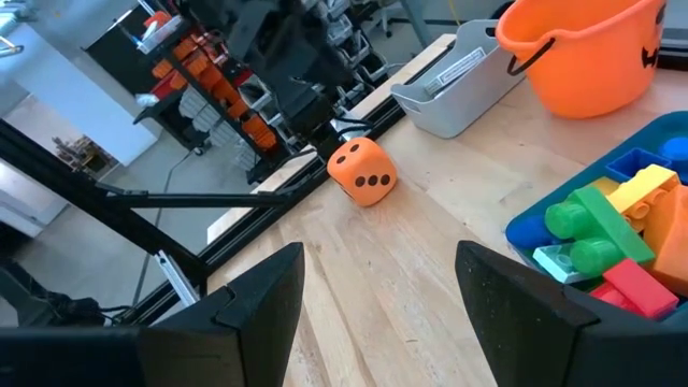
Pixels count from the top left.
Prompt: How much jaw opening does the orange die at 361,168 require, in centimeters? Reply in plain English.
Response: The breadth of the orange die at 361,168 is about 10.2 cm.

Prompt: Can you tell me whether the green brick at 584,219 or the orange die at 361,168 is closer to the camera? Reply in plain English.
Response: Of the green brick at 584,219 and the orange die at 361,168, the one in front from the camera's view is the green brick.

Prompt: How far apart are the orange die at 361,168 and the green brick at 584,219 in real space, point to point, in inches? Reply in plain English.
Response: The distance from the orange die at 361,168 to the green brick at 584,219 is 12.0 in.

